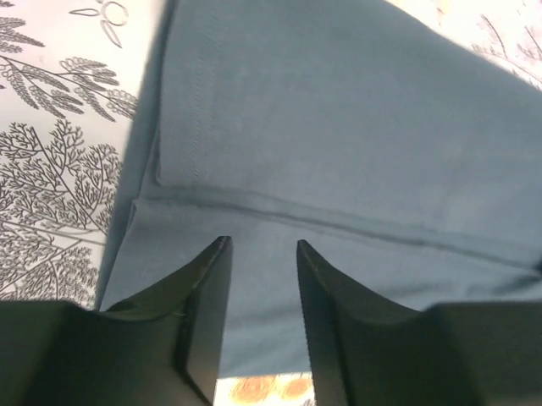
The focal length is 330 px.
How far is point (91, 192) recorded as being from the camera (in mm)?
150

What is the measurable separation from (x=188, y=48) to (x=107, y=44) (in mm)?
31

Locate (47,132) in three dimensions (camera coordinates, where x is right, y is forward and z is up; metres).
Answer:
(-0.088, 0.134, 0.030)

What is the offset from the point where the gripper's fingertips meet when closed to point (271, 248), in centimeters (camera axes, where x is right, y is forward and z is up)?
(0.6, 4.8, -0.7)

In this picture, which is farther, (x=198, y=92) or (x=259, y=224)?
(x=259, y=224)

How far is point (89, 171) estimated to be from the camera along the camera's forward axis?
145 mm

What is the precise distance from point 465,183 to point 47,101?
248 millimetres

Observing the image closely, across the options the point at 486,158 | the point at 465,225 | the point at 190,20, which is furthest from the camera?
the point at 465,225

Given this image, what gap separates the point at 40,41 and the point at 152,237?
93mm

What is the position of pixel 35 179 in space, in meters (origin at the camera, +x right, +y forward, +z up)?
(-0.097, 0.139, 0.011)

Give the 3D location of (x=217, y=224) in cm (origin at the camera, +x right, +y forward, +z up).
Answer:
(-2.5, 17.8, -1.0)

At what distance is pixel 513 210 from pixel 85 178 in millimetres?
297

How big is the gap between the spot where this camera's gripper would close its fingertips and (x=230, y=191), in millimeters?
38

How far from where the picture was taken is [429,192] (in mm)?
223

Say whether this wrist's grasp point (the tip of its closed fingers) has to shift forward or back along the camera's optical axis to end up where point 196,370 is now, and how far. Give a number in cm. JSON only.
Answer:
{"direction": "back", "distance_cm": 6.6}

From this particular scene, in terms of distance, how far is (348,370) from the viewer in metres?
0.060

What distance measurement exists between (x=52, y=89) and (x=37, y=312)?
12.5 cm

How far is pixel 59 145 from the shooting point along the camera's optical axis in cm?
13.7

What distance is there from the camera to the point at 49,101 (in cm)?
12.9

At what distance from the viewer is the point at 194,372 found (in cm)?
7.9

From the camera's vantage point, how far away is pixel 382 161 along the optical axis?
19.9cm

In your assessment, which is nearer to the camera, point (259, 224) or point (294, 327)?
point (259, 224)

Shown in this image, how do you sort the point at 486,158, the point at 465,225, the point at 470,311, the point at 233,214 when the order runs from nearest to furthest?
the point at 470,311
the point at 233,214
the point at 486,158
the point at 465,225

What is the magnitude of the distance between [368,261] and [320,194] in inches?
2.79

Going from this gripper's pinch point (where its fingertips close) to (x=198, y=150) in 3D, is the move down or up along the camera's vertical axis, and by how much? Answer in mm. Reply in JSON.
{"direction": "up", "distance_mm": 45}

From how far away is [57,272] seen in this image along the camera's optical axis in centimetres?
16.1
